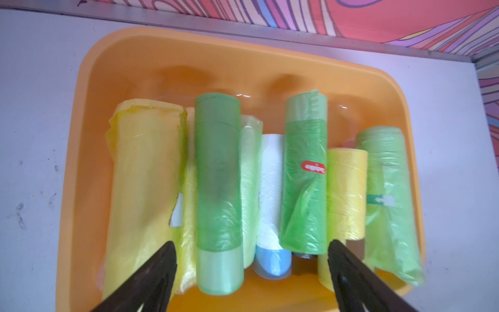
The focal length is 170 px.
Prompt: Is more or less of the slim yellow roll located at column 347, row 189 found on the photo's right half than on its left half?
Response: More.

Prompt: If the slim yellow roll located at column 347, row 189 and the white roll located at column 271, row 189 were packed into a tray keeping their left-to-right order from the photo, which end would the slim yellow roll located at column 347, row 189 go in, right or left?
Response: Right.

Prompt: Trading the positions of the pale lime roll located at column 250, row 189 and the crinkly green roll located at column 388, row 202, which of them, the pale lime roll located at column 250, row 189 or the crinkly green roll located at column 388, row 202, moves to the right?
Response: The pale lime roll.

Prompt: After a horizontal flip (left swapped with right), which half of the image would the fat yellow roll located at column 143, row 175 be in, right or left?
Response: Right.

Prompt: A vertical line sweeps across the photo from right to left. Which does it reach last, the red-labelled green roll located at column 304, row 202 or the fat yellow roll located at column 143, row 175?
Response: The fat yellow roll.

